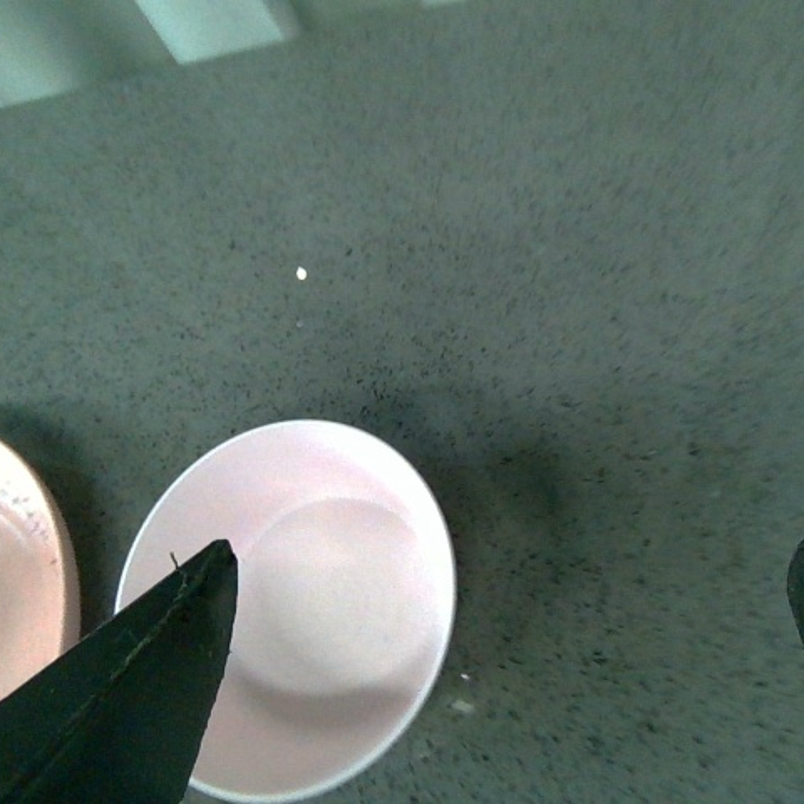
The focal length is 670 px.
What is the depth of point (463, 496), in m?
0.262
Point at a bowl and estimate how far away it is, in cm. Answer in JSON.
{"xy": [332, 523], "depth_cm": 26.4}
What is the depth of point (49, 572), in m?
0.277
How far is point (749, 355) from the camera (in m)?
0.262
